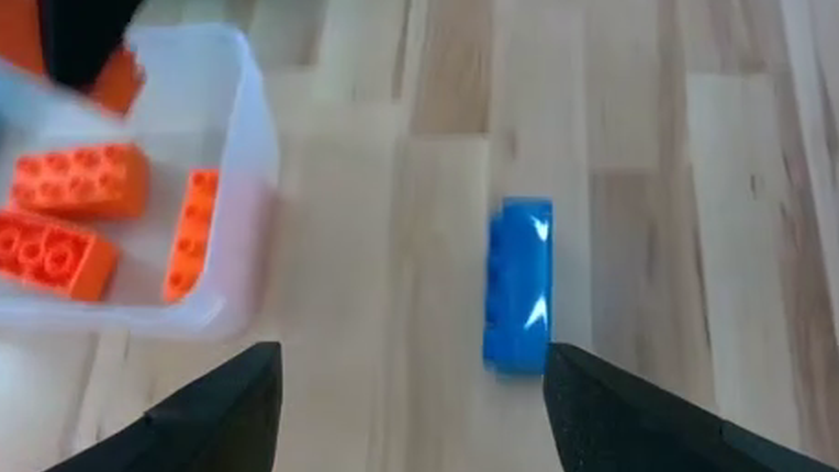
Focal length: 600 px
When the wrist drifts left in the image from above the block near <32, 248>, is it going toward or away from the blue studded plastic brick near <518, 298>?
Answer: Away from.
Once the photo is flipped left to right, which side of the frame holds the block near <32, 248>, left or right?
Answer: Right.
